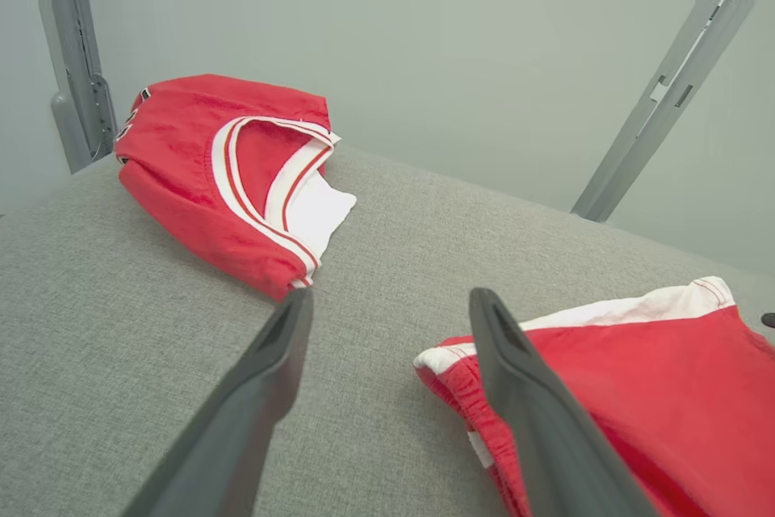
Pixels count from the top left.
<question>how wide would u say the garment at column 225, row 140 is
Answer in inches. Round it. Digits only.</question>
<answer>7</answer>
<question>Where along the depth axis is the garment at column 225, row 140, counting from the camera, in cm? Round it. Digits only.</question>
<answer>28</answer>
